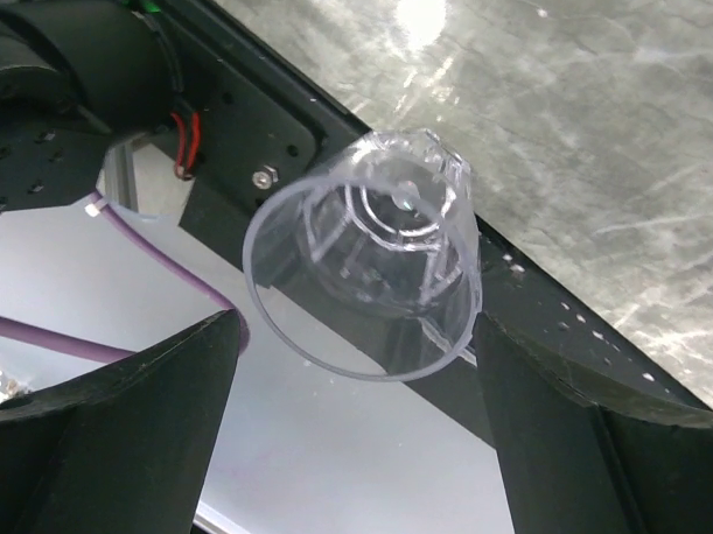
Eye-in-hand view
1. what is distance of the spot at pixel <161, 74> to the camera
about 21.4 cm
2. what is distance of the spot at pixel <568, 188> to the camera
about 20.2 cm
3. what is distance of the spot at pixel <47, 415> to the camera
about 6.9 cm
